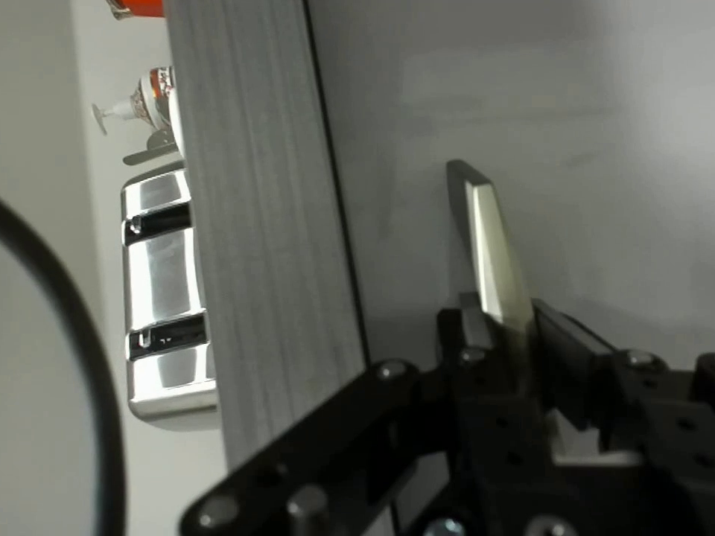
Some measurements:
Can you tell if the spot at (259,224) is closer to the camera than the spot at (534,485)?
No
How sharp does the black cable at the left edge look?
Blurry and out of focus
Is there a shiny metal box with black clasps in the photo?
Yes, a shiny metal box with black clasps is on the left side.
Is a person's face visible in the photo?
No, there is no face in view.
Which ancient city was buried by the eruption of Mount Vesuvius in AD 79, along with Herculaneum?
Pompeii
